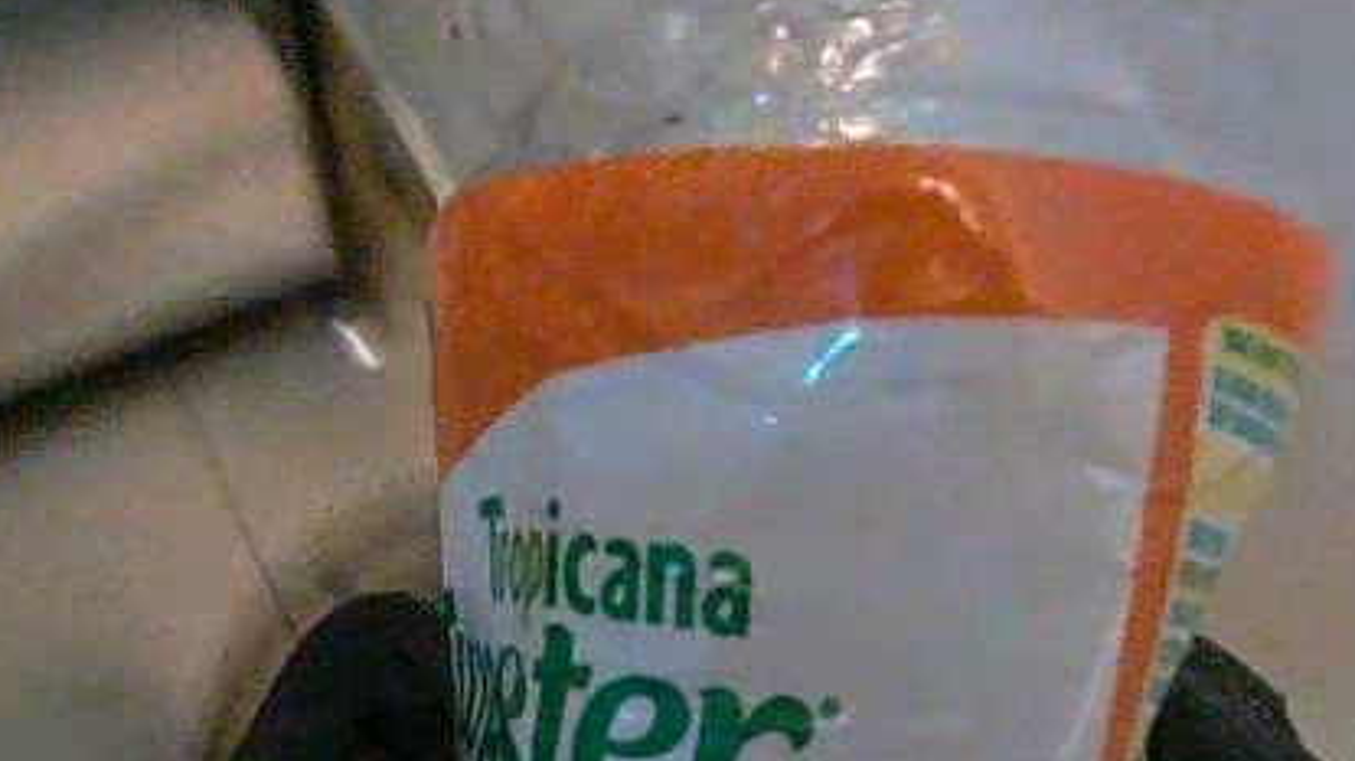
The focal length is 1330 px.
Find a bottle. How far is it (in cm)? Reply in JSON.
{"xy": [883, 308], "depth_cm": 6.1}
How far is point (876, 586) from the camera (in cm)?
6.2
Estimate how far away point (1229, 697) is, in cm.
7.7
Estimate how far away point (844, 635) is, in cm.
6.2
